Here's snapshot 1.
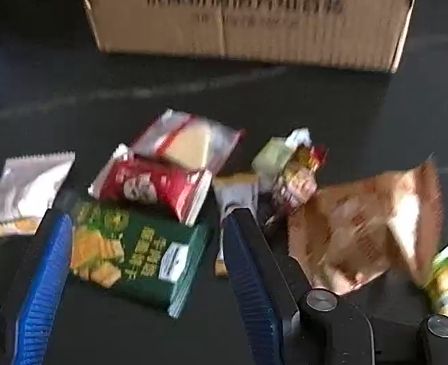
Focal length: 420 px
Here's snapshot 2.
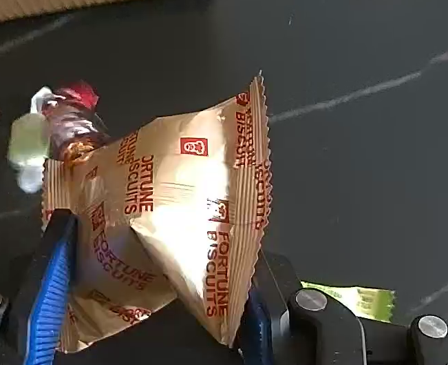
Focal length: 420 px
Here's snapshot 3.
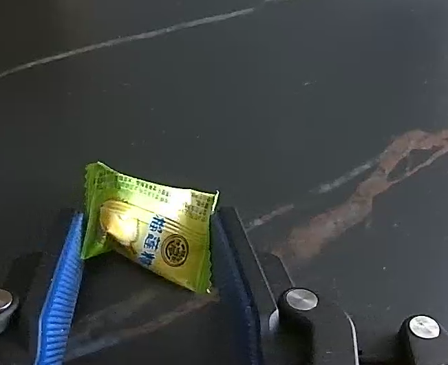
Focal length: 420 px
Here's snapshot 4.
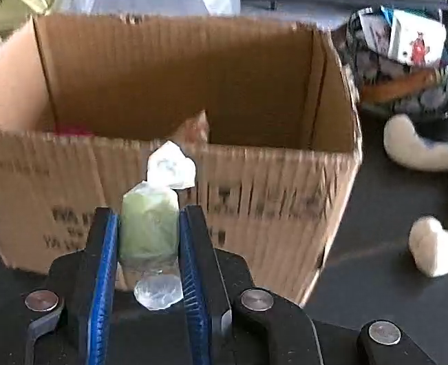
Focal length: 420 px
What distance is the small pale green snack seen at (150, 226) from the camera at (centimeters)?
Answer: The depth is 12.2 centimeters.
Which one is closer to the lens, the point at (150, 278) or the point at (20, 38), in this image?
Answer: Closer: the point at (150, 278)
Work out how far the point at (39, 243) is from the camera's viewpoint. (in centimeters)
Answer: Roughly 26.9 centimeters from the viewpoint.
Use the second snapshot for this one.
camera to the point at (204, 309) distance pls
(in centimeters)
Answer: Close to 9.0 centimeters.
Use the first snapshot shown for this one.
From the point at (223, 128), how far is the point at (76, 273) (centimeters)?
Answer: roughly 12.3 centimeters
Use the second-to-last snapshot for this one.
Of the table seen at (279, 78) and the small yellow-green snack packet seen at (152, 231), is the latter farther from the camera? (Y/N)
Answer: N.
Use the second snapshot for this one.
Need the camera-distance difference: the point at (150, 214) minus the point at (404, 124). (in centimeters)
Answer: Close to -7.7 centimeters.
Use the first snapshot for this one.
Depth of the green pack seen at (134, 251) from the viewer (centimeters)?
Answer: I'd estimate 21.6 centimeters.
